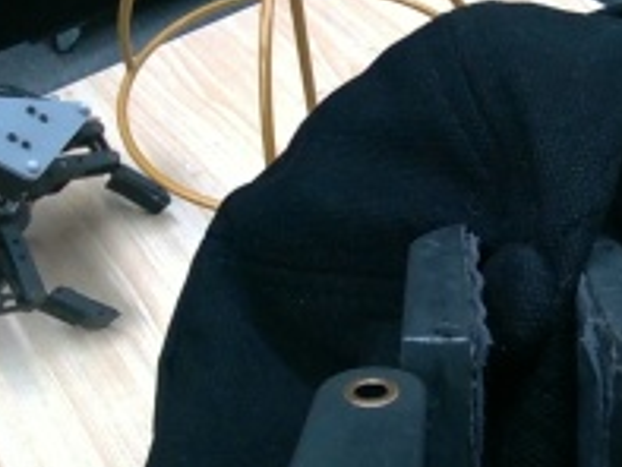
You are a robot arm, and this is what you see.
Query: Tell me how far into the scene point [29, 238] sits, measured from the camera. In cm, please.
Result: Maybe 52.1 centimeters.
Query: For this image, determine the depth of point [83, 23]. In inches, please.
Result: The camera is 65.5 inches from point [83, 23].
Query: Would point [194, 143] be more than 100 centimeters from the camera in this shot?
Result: no
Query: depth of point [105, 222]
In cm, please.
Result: Roughly 52.0 centimeters from the viewpoint.
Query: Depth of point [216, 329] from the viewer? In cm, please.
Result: The depth is 15.9 centimeters.
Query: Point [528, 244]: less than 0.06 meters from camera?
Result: no
